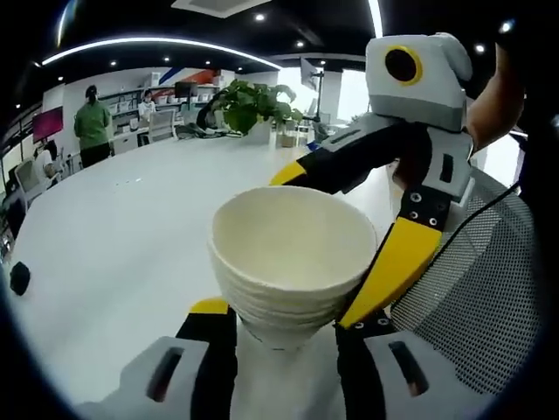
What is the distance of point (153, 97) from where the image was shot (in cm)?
349.0

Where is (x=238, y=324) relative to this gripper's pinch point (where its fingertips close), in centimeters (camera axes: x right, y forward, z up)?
(-3.6, 1.1, -4.8)

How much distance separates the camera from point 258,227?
0.318 ft

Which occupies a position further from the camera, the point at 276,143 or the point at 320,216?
the point at 276,143

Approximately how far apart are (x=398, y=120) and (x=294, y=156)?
552 millimetres

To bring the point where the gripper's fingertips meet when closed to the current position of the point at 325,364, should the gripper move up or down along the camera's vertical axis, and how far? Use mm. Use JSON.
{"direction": "down", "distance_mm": 73}

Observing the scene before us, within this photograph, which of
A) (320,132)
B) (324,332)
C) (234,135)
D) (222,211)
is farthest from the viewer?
(234,135)

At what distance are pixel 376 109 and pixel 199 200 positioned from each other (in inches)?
11.97

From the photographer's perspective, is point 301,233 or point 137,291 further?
point 137,291

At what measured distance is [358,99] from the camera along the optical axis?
14.393ft

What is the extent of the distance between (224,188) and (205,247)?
0.574ft

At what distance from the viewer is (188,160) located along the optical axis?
0.531 metres

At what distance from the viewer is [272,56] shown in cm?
427.3

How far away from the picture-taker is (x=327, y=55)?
366.9 cm

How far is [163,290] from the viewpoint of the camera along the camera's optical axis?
0.486 feet

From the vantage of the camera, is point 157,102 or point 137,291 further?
point 157,102

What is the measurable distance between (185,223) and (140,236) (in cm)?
7.7

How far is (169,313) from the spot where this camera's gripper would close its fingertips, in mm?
114

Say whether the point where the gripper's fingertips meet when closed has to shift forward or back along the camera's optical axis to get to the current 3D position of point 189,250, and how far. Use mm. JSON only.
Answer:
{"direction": "forward", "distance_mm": 81}

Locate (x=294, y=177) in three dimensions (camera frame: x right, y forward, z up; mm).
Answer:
(7, 116, 21)

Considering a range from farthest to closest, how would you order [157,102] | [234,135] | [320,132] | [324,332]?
[157,102], [234,135], [320,132], [324,332]

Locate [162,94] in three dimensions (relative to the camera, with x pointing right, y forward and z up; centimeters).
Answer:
(-350.7, 367.9, 334.4)

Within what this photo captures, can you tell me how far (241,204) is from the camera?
0.307 feet

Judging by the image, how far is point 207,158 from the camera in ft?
1.813

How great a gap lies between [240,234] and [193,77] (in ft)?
22.555

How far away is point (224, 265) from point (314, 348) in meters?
0.121

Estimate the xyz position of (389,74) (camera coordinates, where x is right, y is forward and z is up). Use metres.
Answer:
(0.070, 0.083, 0.090)
